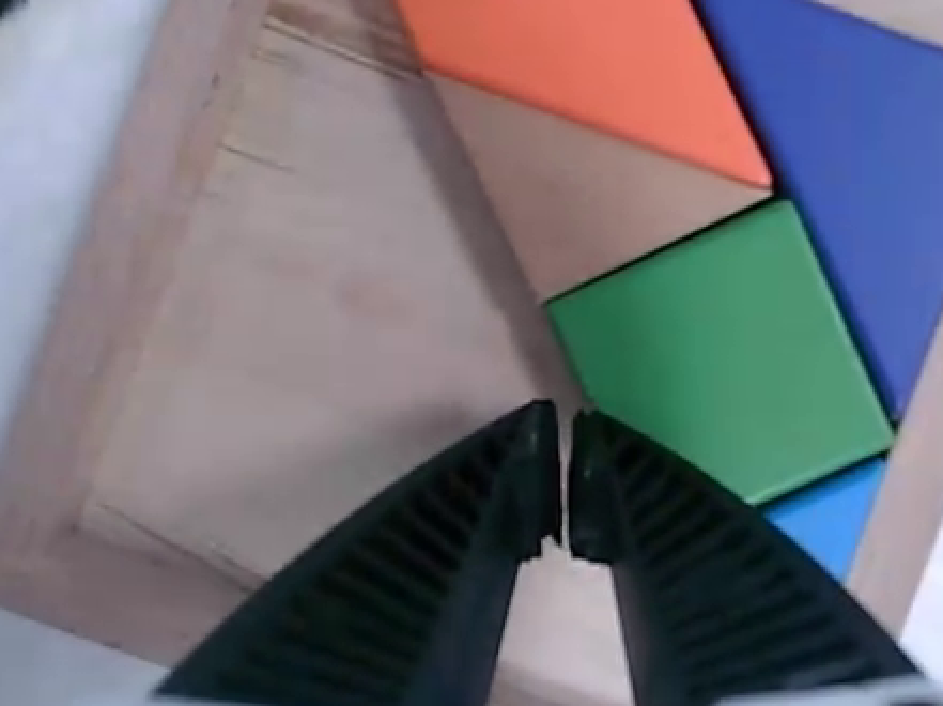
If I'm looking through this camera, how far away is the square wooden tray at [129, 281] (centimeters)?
13.3 cm
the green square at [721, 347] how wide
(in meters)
0.032 m
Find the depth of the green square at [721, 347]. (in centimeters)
12.8 cm
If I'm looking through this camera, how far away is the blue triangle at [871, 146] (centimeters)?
12.7 cm
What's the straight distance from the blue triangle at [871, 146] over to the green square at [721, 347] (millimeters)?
33 mm
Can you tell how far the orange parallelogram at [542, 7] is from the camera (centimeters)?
12.7 cm
